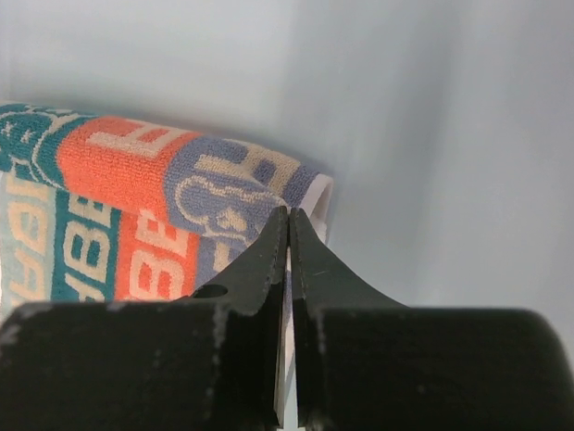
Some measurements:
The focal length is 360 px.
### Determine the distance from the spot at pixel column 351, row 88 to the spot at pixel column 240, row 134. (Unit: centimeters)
7.6 cm

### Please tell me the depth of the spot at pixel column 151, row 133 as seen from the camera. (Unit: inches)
8.9 in

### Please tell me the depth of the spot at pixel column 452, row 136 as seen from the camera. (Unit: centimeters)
18.3 cm

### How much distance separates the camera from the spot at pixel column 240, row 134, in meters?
0.230 m

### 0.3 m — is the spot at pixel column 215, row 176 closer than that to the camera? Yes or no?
yes

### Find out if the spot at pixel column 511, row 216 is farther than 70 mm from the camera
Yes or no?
yes

